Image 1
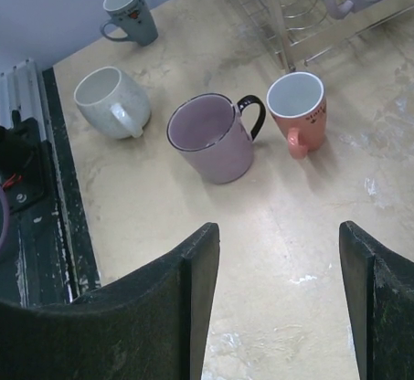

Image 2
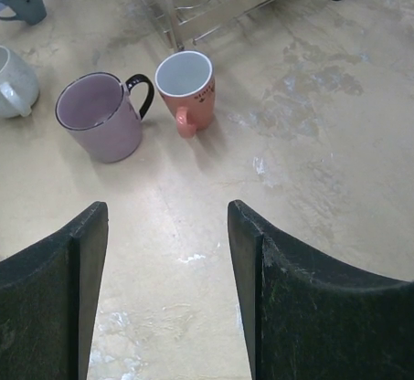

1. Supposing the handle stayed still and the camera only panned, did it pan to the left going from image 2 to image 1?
Yes.
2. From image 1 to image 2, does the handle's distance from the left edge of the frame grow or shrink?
Shrink.
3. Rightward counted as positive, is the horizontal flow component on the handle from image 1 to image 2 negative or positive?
Negative.
